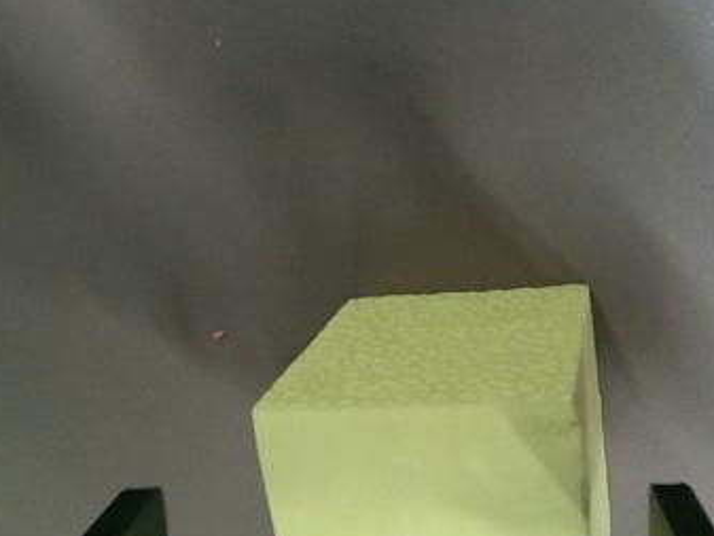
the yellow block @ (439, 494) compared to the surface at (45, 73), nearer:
the yellow block @ (439, 494)
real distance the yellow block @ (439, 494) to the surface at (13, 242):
5.7 inches
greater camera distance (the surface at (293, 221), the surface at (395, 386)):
the surface at (293, 221)
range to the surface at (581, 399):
5.6 inches
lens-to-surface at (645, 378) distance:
7.5 inches
